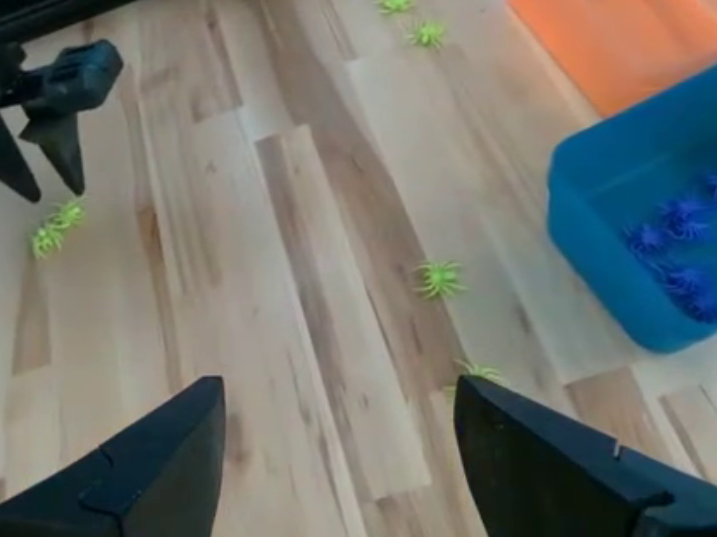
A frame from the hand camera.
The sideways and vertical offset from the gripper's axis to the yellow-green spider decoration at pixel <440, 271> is 0.083 m right and 0.053 m down.
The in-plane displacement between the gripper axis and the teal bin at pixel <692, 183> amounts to 0.237 m right and 0.004 m up.
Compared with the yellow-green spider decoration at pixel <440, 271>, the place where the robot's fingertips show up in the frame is lower.
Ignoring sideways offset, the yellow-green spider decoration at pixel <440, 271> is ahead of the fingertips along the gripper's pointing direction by 0.252 m.
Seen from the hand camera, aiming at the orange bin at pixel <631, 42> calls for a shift up.
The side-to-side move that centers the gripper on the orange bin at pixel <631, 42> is 0.233 m right.
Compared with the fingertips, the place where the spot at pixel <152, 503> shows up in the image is lower.
